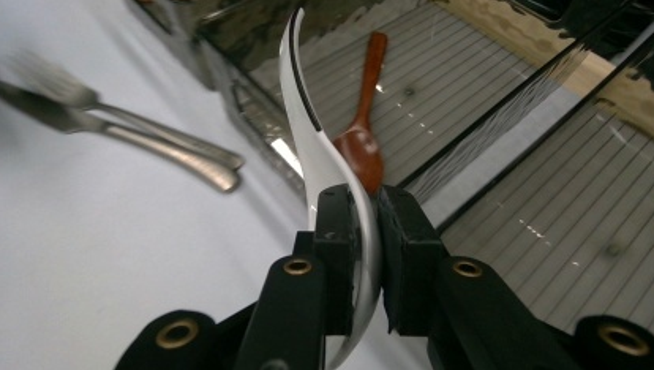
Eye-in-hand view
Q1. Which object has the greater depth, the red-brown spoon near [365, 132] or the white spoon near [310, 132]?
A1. the red-brown spoon

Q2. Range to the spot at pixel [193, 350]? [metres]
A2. 0.053 m

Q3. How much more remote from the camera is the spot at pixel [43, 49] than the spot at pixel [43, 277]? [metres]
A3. 0.096 m

